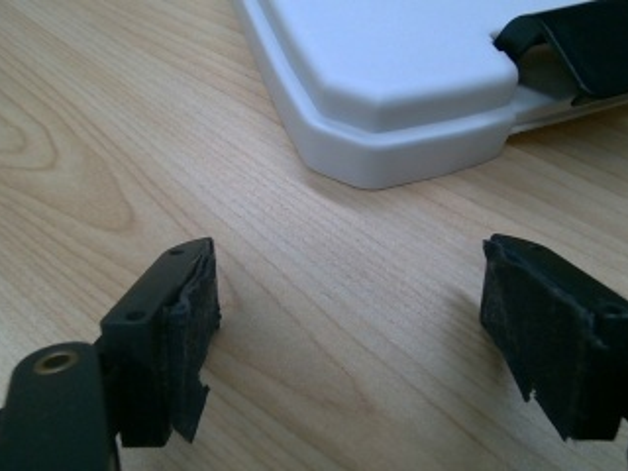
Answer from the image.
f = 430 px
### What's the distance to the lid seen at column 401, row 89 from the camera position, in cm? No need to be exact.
Somewhere near 11cm.

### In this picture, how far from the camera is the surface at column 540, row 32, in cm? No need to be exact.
Depth: 10cm.

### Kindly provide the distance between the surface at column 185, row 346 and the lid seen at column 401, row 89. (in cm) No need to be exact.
Approximately 8cm.

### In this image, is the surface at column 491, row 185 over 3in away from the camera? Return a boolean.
true

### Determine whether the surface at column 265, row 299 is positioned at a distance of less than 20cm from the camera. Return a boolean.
true

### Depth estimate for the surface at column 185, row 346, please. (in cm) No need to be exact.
7cm or so.

